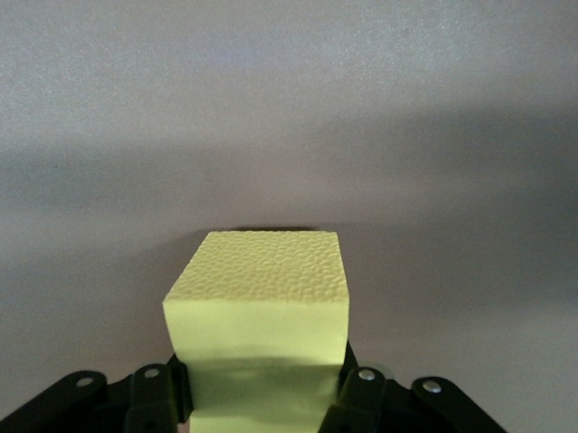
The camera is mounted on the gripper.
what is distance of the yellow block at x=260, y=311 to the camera ~111 millimetres
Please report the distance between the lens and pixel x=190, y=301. ~111 millimetres
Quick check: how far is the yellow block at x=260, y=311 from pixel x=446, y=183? ~122 millimetres
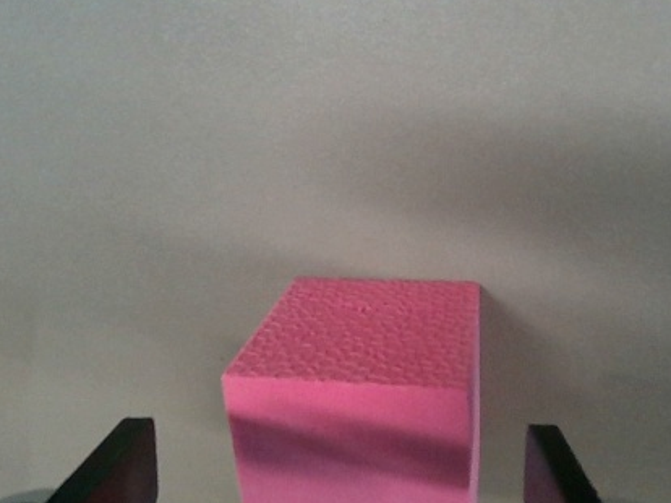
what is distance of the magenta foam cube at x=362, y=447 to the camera ~154 millimetres
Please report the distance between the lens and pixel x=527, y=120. ~173 millimetres
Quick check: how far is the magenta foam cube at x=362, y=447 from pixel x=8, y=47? ~163 millimetres
